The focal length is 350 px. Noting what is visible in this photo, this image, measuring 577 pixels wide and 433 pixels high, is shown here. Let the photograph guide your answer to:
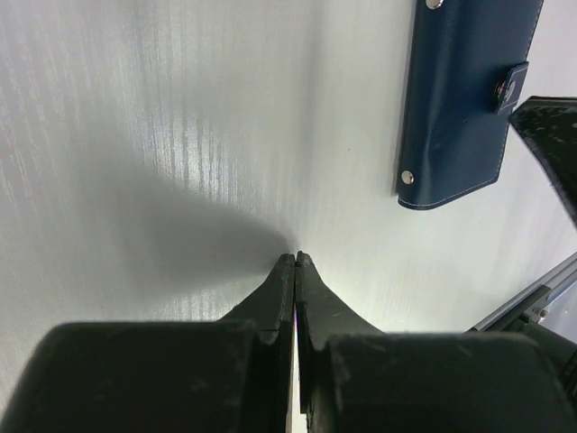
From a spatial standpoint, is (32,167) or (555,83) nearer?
(32,167)

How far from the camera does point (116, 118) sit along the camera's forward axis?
0.09 m

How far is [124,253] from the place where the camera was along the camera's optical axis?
0.11 m

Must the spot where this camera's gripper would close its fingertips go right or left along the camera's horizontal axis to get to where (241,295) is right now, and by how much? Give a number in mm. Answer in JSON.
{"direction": "left", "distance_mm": 22}

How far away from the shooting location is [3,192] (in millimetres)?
83

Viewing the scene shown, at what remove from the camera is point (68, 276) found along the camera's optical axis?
9.9 centimetres

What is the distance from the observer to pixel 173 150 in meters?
0.10

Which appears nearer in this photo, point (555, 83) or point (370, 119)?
point (370, 119)

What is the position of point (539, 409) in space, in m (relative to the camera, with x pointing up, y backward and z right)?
(-0.016, -0.029, 0.020)

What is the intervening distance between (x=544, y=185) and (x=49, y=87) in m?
0.37

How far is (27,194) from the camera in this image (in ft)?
0.28

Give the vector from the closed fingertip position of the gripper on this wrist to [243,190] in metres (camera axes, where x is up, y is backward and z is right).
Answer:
(0.028, 0.025, -0.018)

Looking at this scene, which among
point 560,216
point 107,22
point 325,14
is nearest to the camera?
point 107,22

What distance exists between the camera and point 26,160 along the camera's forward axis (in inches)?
3.29

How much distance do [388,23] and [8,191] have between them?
136 millimetres

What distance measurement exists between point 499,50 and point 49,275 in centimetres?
19.3

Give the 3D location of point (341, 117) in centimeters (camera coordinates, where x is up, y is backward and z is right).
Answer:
(3.9, -13.9, 1.9)

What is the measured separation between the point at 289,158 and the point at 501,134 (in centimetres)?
12.8

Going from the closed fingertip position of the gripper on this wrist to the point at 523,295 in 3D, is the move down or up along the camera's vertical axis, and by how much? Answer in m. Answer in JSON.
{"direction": "down", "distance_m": 0.075}

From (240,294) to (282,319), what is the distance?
0.214 ft

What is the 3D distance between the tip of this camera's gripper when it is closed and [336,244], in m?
0.03

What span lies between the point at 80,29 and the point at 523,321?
1.572 ft

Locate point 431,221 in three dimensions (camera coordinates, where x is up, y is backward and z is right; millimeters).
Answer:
(-3, -215, 84)

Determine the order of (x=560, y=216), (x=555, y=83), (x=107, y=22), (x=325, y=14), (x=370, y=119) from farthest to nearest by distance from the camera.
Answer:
(x=560, y=216), (x=555, y=83), (x=370, y=119), (x=325, y=14), (x=107, y=22)

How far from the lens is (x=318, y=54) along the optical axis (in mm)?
122

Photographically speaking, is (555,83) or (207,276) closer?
(207,276)

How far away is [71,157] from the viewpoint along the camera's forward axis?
0.292ft
